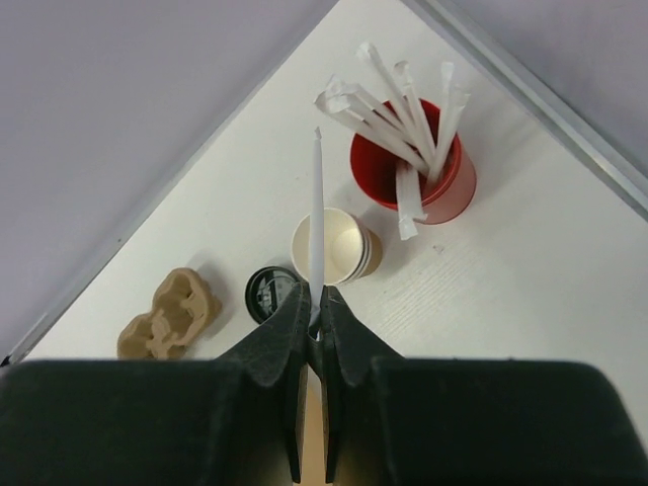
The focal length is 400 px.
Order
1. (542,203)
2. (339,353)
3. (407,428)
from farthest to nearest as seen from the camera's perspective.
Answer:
(542,203) → (339,353) → (407,428)

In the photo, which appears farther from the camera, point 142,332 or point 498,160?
point 142,332

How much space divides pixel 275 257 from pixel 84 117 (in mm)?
323

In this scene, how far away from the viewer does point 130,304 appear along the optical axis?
741 millimetres

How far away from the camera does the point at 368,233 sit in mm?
456

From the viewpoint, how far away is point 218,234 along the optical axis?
0.662 meters

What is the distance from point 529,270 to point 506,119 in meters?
0.183

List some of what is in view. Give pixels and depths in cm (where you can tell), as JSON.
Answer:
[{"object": "red cup", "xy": [458, 190], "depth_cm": 42.1}, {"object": "loose black lid", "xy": [268, 294], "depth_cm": 59.2}, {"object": "single white stick", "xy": [317, 218]}]

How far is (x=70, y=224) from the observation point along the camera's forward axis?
2.234 ft

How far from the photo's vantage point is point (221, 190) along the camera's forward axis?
0.665 metres

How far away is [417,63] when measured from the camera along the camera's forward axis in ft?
1.751

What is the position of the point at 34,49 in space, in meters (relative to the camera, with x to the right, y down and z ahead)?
(-0.312, -0.210, 0.429)

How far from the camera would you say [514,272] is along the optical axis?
463mm

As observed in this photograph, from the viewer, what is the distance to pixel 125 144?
1.979ft

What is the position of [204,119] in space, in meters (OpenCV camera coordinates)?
(-0.194, -0.200, 0.652)

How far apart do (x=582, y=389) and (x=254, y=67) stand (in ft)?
2.180

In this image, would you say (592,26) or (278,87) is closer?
(592,26)

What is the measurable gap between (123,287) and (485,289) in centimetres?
63.9
